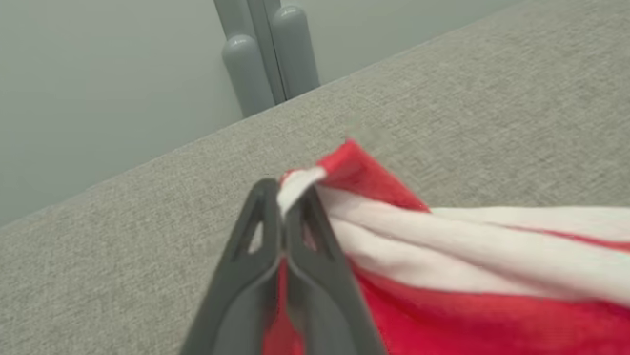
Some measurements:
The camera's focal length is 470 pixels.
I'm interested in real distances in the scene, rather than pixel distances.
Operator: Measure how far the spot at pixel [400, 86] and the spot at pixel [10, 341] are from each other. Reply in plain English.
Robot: About 0.185 meters apart.
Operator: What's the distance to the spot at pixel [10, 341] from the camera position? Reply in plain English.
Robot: It's 0.144 meters away.
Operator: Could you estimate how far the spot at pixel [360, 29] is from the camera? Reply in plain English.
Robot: It's about 0.544 meters away.
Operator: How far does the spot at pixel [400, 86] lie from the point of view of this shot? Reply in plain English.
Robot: Close to 0.218 meters.
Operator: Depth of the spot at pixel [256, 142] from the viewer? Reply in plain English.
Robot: The camera is 0.205 meters from the spot at pixel [256, 142].
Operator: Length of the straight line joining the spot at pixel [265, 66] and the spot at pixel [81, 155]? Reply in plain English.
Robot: My estimate is 0.222 meters.
